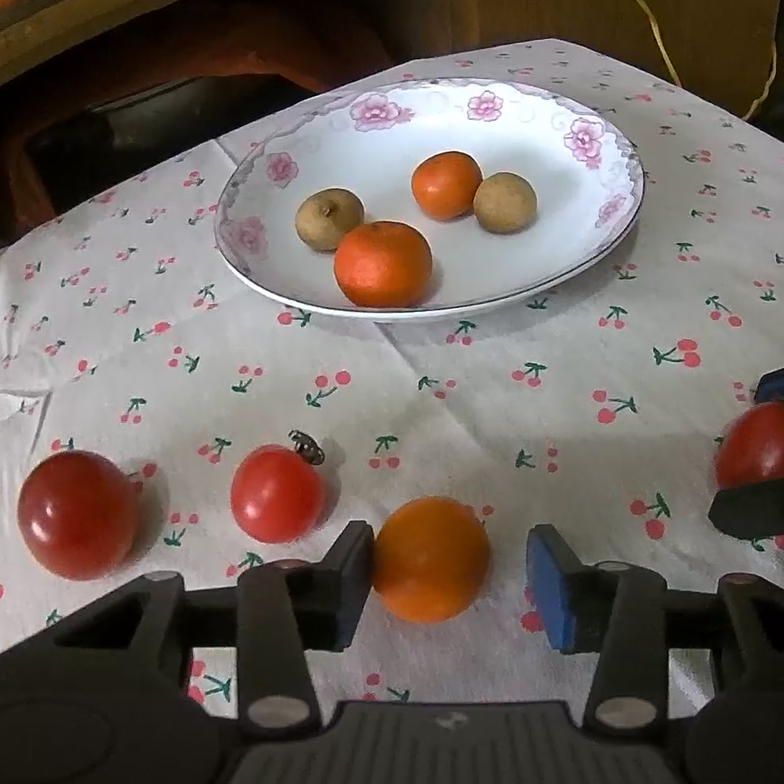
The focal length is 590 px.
Tell me whether the white flowered plate located at (364, 144) is left or right of the large dark red tomato located at (78, 505) in the image.
Right.

quick one: in the image, would the white flowered plate located at (364, 144) go down or up to get to the larger tomato located at (276, 491)?
Down.

Direction check: does moving the larger tomato located at (276, 491) to the large dark red tomato located at (78, 505) mean going left or right in the image?
Left.

can you tell me if the large dark red tomato located at (78, 505) is down or up from the white flowered plate located at (364, 144) in the picture?
Down.

